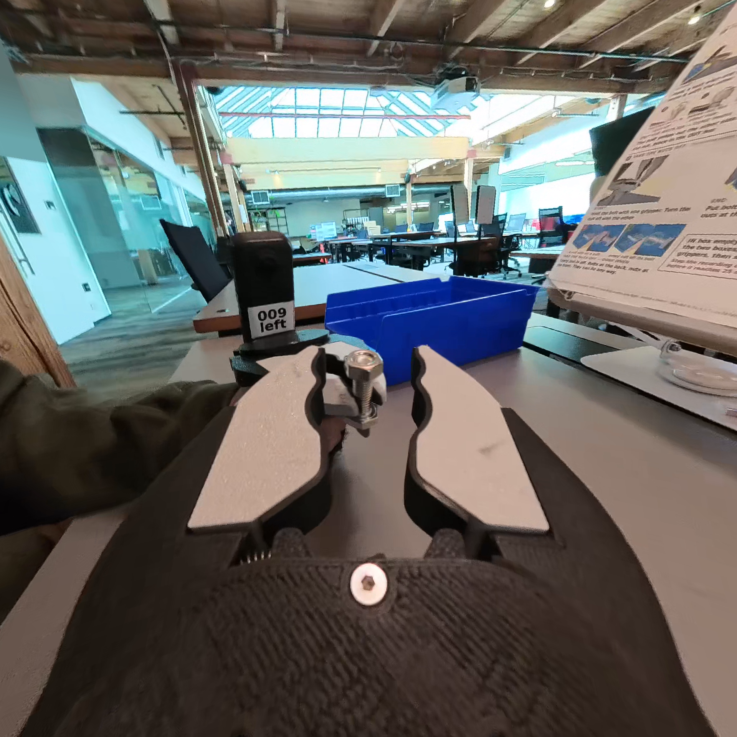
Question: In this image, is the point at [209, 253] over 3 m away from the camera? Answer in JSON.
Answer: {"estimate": false}

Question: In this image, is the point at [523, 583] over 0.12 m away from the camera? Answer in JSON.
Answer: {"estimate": false}

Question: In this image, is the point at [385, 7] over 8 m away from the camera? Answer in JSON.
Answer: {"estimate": false}

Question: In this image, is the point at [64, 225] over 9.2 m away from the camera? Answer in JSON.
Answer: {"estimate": false}

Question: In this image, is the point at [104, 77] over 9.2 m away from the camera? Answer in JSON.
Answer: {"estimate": false}

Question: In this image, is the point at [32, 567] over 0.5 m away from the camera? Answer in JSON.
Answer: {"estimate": false}

